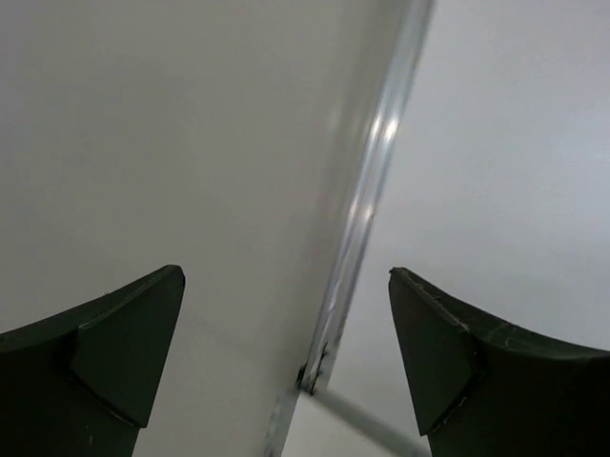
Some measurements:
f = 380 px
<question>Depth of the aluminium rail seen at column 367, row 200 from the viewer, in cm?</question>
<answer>49 cm.</answer>
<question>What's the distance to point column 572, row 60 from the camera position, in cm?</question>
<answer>36 cm.</answer>
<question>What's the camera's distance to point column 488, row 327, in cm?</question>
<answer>8 cm.</answer>
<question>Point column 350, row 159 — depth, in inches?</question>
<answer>20 in.</answer>
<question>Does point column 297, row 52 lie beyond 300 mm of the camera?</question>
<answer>Yes.</answer>
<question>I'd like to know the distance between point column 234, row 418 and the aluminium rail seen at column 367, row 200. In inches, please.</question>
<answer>13 in.</answer>
